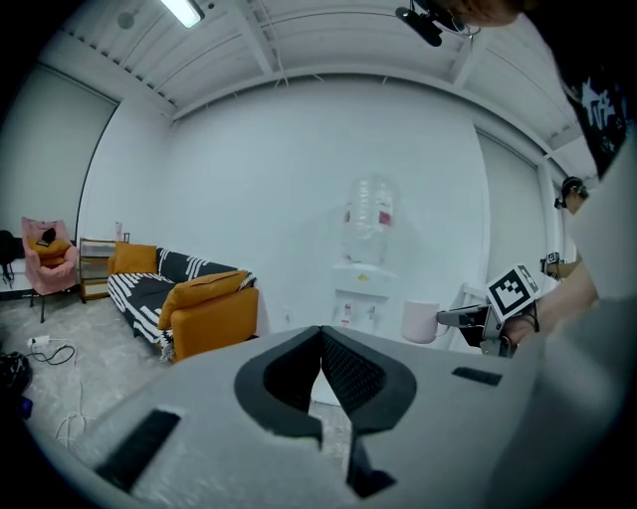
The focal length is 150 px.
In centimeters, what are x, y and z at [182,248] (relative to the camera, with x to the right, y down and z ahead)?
(-147.8, -6.7, 130.0)

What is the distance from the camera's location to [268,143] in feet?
3.73

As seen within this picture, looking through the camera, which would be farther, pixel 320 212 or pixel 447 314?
pixel 320 212

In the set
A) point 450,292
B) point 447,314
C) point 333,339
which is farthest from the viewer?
point 450,292

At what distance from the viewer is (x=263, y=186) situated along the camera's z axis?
113.5cm

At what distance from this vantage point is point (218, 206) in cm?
121.3

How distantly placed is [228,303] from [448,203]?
1.66 meters

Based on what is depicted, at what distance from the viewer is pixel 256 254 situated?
3.739 feet

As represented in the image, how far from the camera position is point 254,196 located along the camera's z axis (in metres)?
1.15

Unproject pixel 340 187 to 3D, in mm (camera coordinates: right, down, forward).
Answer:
(157, -485, 1029)

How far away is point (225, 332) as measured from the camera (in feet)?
2.52

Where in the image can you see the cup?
(421, 322)

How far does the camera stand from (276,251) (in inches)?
43.68

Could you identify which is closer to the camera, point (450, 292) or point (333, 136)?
point (450, 292)

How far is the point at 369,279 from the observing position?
0.64m

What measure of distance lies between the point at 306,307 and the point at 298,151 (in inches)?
48.92

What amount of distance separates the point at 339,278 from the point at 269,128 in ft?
4.92

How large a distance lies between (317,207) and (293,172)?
36.3 cm
